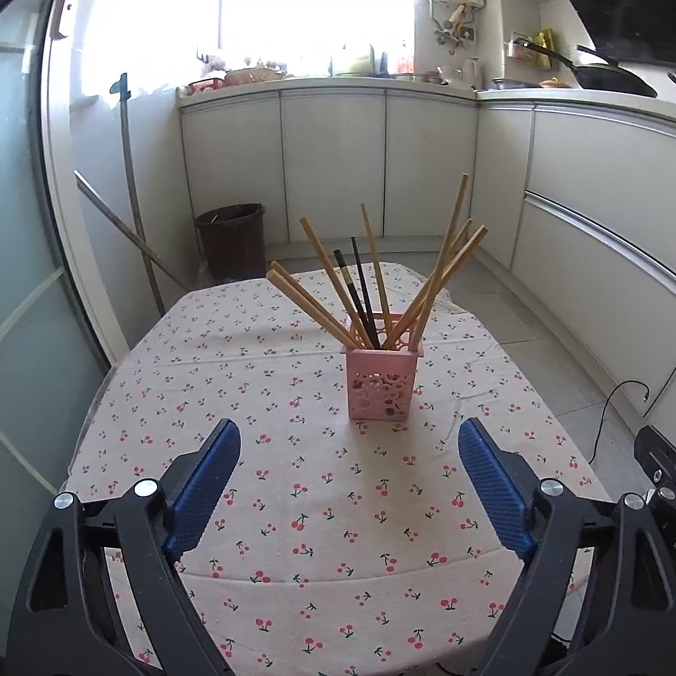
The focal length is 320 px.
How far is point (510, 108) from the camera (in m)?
0.822
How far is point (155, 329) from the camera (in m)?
0.514
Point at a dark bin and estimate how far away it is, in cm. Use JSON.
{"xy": [231, 231], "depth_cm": 95.8}
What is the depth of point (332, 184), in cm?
117.9
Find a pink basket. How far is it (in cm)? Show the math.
Pixel: (381, 376)
Opposite edges: (347, 377), (416, 370)
Size in the image = √((416 - 347)² + (377 - 370)²) = 69 px
Real size ≈ 6.9 cm
Depth = focal length · real size / size in the image = 320 · 6.9 / 69 = 32.0 cm
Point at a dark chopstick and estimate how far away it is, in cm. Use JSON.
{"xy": [372, 334], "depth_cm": 34.2}
